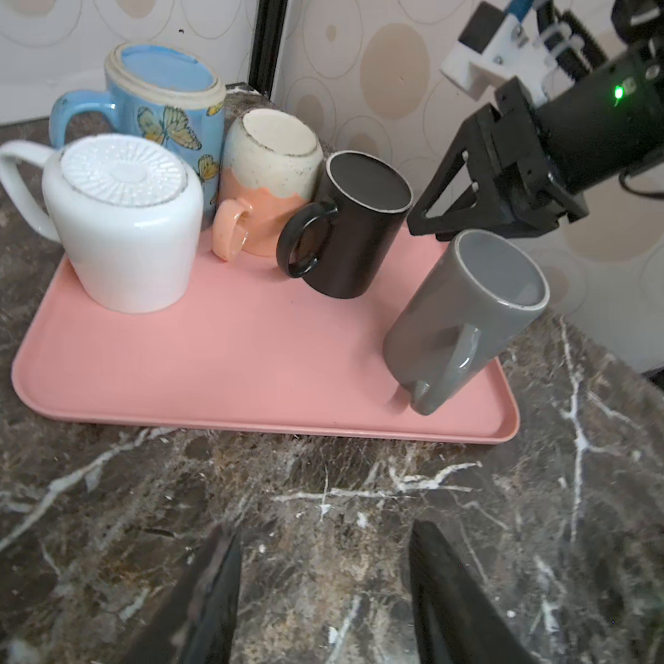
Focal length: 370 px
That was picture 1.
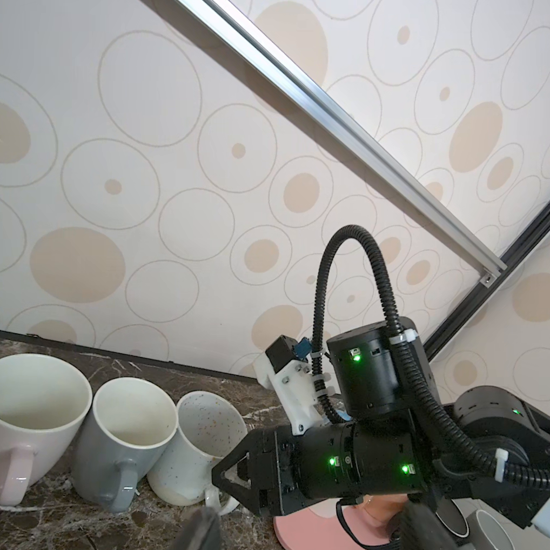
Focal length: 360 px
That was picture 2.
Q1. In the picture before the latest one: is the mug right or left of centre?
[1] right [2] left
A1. [1] right

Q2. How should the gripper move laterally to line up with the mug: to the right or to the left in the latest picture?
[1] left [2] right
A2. [1] left

